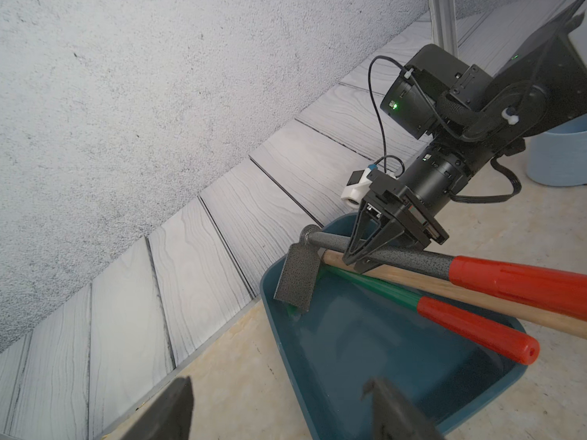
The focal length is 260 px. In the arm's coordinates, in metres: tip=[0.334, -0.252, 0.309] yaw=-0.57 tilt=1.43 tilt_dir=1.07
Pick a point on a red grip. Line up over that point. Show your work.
Red grip: at (508, 341)
Spot straight below the gripper: below the picture
Error right in the picture ≈ 0.140 m
Error up in the picture ≈ 0.092 m
Picture right, in the arm's axes = (cos(yaw), sin(yaw)) = (cos(-0.57), sin(-0.57)) = (0.842, -0.540)
Picture up, in the arm's axes = (-sin(yaw), cos(yaw)) = (0.540, 0.842)
Move = error right × picture right + error up × picture up = 0.140 × (0.842, -0.540) + 0.092 × (0.540, 0.842) = (0.168, 0.002) m
New position = tip + move = (0.334, -0.252) + (0.168, 0.002) = (0.502, -0.250) m
Distance to move = √(0.168² + 0.002²) = 0.168 m
Lined up to begin with (within 0.02 m)? 0.168 ≥ 0.02, so no
